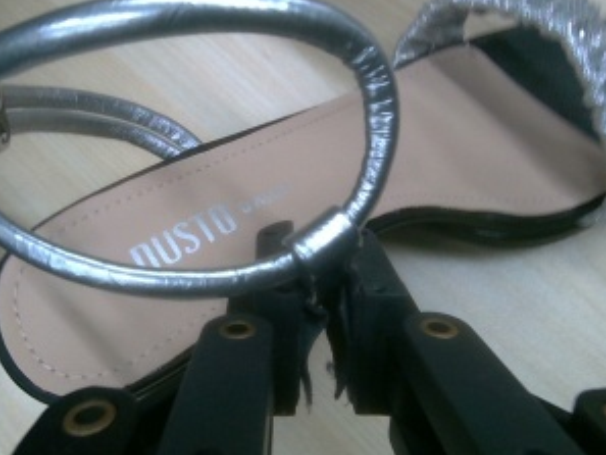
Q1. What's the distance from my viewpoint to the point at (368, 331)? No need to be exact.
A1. 8 cm

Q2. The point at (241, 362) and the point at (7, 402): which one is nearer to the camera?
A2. the point at (241, 362)

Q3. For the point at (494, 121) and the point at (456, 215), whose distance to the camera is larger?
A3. the point at (494, 121)

